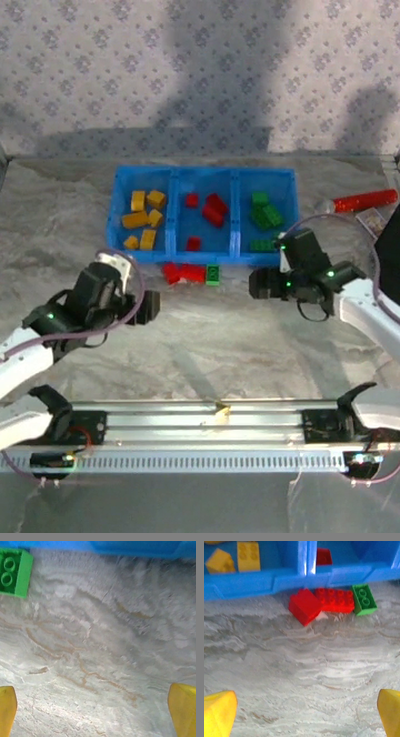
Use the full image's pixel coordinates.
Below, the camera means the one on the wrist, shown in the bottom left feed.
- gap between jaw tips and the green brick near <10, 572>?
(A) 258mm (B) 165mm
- B
